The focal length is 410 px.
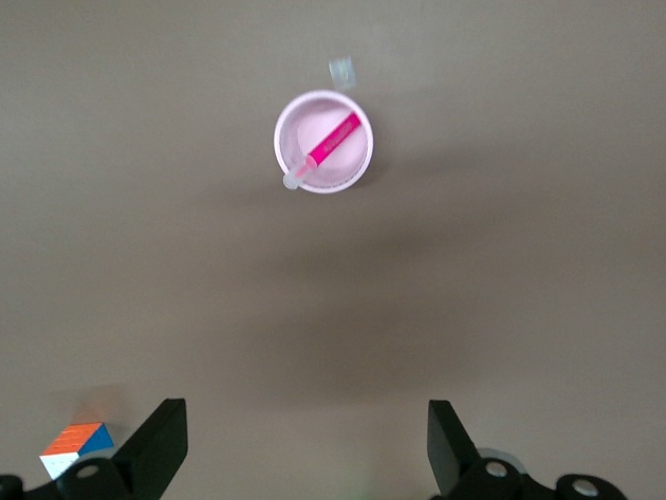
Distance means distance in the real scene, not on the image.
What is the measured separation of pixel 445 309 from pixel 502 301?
0.071 metres

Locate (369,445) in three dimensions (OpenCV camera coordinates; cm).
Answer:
(5.5, 29.3, 60.8)

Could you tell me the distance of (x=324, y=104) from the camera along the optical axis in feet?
1.395

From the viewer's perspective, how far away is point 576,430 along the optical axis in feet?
1.873

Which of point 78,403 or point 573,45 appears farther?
point 78,403

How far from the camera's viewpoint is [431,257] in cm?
49.9

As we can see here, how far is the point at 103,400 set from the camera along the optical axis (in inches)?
24.30

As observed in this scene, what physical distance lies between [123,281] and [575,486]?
1.841 ft

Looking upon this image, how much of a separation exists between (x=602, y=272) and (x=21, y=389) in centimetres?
83.4

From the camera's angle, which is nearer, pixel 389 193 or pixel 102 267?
pixel 389 193

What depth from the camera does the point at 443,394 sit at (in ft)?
1.858

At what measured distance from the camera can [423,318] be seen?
1.734 feet

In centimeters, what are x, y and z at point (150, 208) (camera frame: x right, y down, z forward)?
(-22.5, -5.1, 50.5)

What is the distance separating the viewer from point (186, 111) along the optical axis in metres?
0.462

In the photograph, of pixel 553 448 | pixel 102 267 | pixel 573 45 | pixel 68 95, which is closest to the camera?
pixel 573 45

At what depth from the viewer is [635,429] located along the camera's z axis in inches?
22.15

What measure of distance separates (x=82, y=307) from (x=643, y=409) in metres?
0.781

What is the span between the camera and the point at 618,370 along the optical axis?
0.533 metres

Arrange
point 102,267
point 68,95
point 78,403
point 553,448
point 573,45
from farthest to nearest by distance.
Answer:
point 78,403 > point 553,448 > point 102,267 > point 68,95 > point 573,45

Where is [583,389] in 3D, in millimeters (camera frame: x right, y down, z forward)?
(339, 189, 547)

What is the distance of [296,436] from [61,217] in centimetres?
44.3

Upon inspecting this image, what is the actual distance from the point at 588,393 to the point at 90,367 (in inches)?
27.81

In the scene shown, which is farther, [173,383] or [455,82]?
[173,383]
